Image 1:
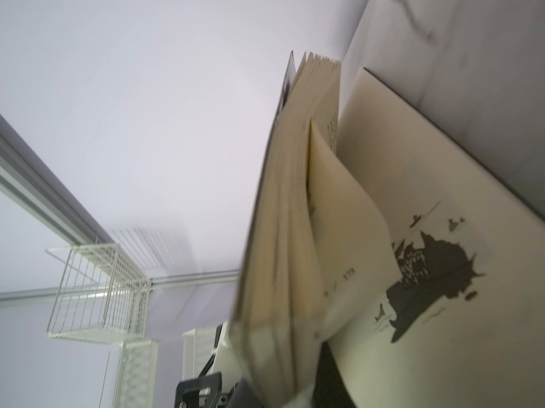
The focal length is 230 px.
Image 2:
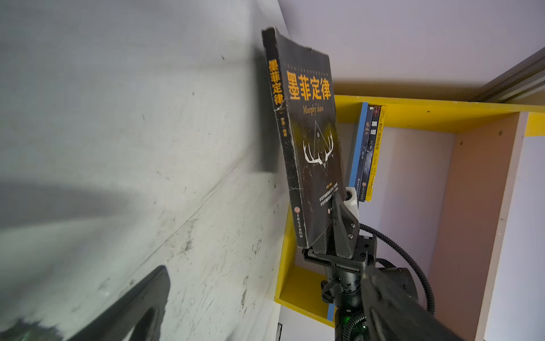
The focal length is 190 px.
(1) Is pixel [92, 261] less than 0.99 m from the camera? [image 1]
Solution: yep
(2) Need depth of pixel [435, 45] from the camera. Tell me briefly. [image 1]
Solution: By my estimate, pixel [435, 45] is 0.121 m from the camera.
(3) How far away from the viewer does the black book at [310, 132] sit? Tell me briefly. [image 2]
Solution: The black book at [310, 132] sits 0.232 m from the camera.
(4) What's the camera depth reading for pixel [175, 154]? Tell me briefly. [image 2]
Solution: Pixel [175, 154] sits 0.126 m from the camera.
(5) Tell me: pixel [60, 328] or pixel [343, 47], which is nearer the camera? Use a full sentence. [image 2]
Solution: Checking pixel [60, 328] against pixel [343, 47], the one with less depth is pixel [60, 328].
